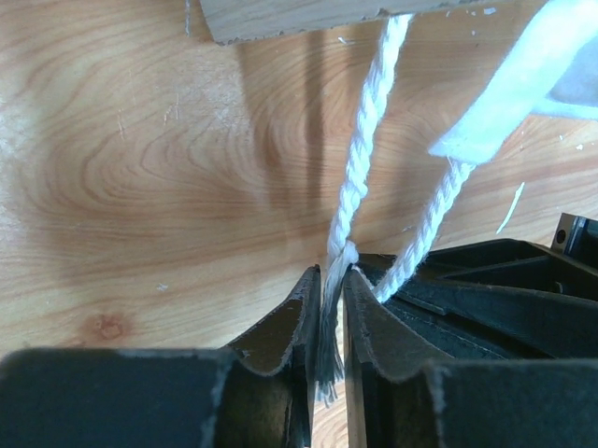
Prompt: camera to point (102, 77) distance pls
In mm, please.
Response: around 114 millimeters

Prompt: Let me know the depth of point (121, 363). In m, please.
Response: around 0.035 meters

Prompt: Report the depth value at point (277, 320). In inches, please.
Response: around 3.7 inches

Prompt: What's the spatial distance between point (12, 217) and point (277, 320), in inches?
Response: around 3.0 inches

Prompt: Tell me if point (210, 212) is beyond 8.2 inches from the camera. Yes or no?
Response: no

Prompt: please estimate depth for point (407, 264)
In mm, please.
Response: around 145 millimeters

